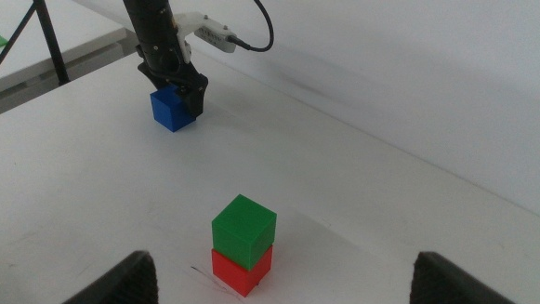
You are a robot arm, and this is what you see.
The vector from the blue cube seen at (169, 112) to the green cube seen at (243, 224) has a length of 12 inches.
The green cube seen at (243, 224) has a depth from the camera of 17 inches.
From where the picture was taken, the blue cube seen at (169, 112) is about 26 inches away.
